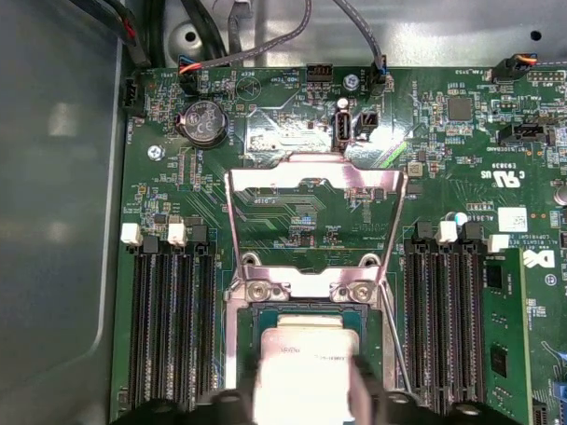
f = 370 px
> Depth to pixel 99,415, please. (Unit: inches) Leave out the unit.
6.4
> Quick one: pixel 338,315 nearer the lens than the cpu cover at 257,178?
No.
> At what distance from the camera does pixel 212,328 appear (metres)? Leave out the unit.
0.166
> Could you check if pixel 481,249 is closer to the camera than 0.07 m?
No.
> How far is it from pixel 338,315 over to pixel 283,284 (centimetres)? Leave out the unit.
2.7
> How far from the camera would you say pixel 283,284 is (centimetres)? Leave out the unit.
16.3
